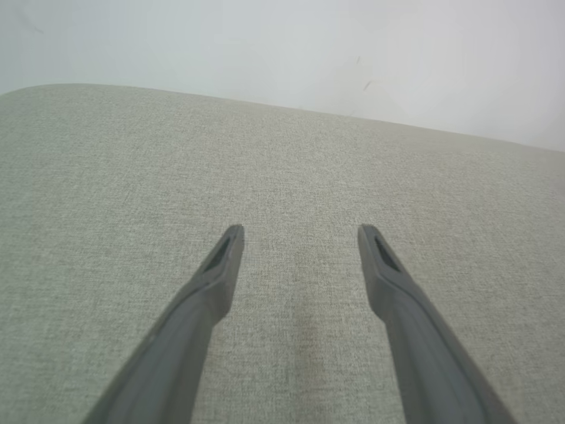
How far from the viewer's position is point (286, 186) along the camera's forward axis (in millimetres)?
221

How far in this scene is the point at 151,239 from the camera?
0.171 metres

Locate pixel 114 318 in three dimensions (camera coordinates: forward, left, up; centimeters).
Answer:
(13.9, 8.0, -5.0)

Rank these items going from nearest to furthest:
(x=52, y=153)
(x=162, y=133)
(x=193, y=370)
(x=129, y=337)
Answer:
1. (x=193, y=370)
2. (x=129, y=337)
3. (x=52, y=153)
4. (x=162, y=133)

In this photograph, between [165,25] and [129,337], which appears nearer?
[129,337]

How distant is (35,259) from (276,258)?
12.9cm

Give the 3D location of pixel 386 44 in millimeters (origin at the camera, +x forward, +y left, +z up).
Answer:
(467, -177, 286)

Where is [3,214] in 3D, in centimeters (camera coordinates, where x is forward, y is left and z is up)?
(17.3, 16.9, -0.1)

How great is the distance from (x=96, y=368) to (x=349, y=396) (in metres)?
0.111

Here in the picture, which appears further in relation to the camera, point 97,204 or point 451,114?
point 451,114

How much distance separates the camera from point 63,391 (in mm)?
118

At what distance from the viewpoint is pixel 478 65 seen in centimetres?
49.5

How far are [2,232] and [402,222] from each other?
9.90 inches

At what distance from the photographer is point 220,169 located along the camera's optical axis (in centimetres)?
22.5

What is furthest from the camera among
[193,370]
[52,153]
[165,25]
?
[165,25]

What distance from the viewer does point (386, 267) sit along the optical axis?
0.257 feet

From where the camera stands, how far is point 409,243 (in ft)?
0.636

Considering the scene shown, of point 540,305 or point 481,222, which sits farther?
point 481,222

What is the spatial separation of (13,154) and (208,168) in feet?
0.480

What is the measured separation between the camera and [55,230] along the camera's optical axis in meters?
0.168

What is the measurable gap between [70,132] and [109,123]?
3.1 centimetres

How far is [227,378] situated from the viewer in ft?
0.420

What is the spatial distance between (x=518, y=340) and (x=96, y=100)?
0.407 meters
